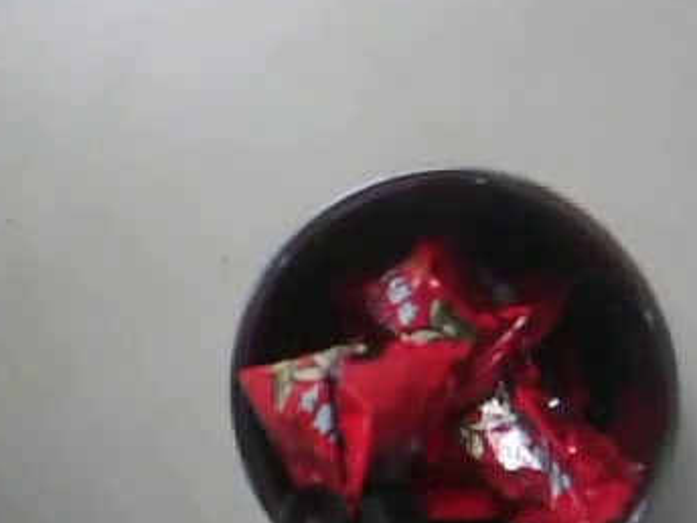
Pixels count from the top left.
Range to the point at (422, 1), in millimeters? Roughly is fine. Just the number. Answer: 231
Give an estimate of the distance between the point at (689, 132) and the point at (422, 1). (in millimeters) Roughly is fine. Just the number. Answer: 67
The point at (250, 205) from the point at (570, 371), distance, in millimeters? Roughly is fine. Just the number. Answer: 90
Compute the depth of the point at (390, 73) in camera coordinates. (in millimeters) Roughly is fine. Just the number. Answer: 231
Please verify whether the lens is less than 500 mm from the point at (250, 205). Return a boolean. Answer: true
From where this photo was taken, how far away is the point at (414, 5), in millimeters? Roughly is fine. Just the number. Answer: 231
